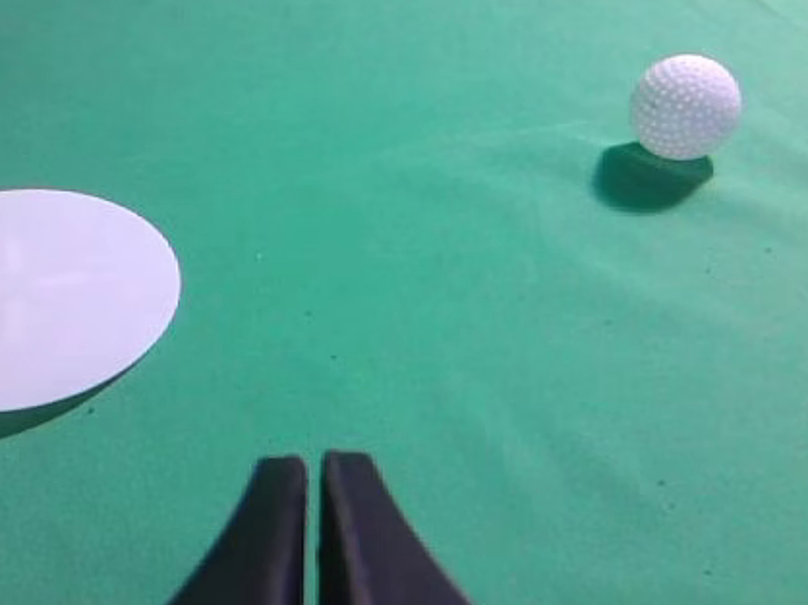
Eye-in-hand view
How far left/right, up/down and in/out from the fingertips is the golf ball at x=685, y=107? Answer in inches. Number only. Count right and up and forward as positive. 5.4, 0.2, 9.9
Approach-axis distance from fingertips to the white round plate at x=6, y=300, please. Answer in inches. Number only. 8.4
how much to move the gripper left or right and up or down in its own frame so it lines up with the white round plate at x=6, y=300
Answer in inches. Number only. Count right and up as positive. -4.3, -2.2
